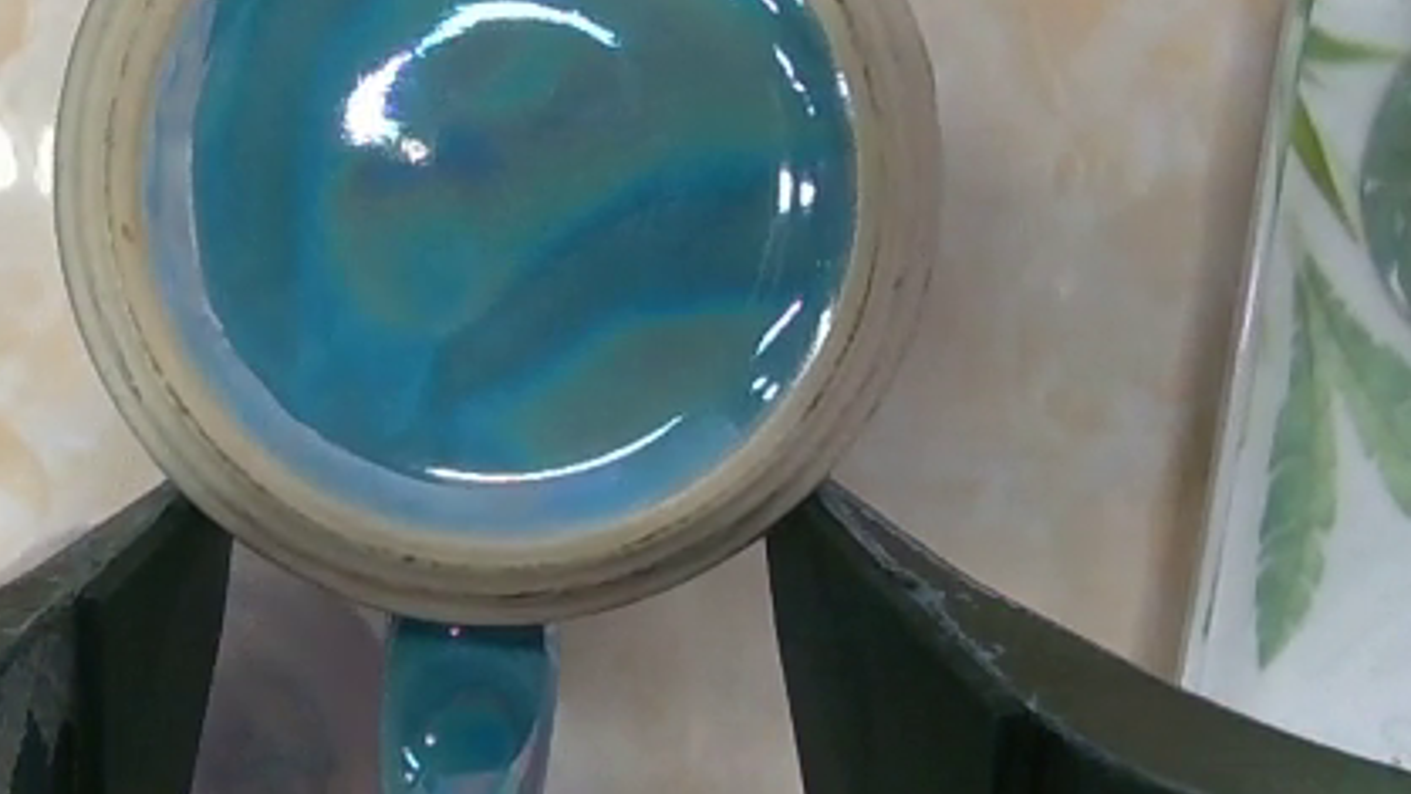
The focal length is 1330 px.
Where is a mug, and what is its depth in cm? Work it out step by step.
Pixel: (501, 130)
Edge pixels: (167, 471), (907, 11)
Span in the image = sqrt((907 - 167)^2 + (471 - 11)^2) = 871 px
True span: about 8.1 cm
Distance = focal length * true span / span in the image = 1330 * 8.1 / 871 = 12.4 cm
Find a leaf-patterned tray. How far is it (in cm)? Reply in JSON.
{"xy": [1405, 565], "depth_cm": 23.3}
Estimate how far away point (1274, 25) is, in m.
0.231
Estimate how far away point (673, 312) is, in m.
0.122
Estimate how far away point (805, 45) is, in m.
0.120
